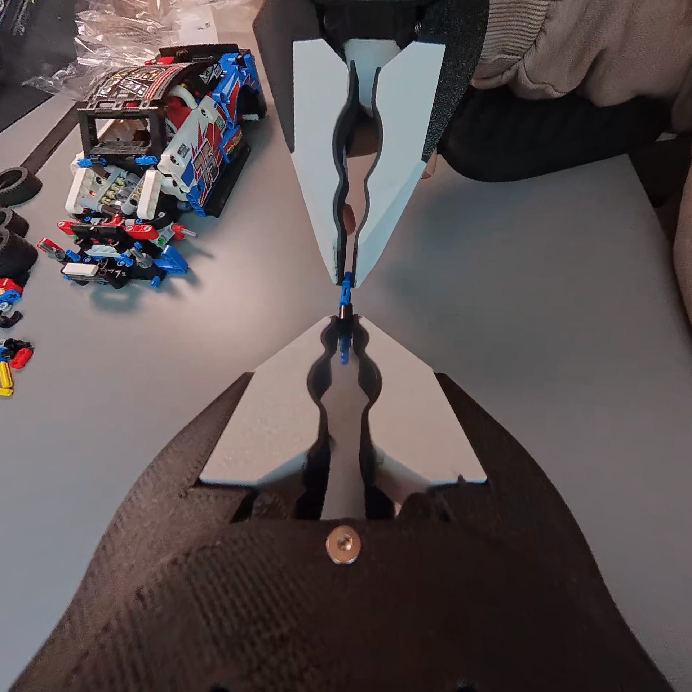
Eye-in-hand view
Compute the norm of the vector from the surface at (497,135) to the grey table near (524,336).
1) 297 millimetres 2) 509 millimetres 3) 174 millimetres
3
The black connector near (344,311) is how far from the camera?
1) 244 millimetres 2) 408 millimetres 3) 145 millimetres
3
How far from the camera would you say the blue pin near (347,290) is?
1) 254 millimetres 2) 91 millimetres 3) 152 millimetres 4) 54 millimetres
3
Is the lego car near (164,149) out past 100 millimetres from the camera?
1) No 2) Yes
2
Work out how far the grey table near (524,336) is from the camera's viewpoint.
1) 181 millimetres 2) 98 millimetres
1
